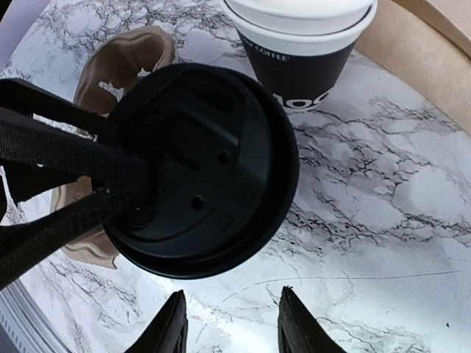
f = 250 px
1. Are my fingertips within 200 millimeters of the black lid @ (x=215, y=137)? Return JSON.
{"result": true}
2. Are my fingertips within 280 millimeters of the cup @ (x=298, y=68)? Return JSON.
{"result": true}
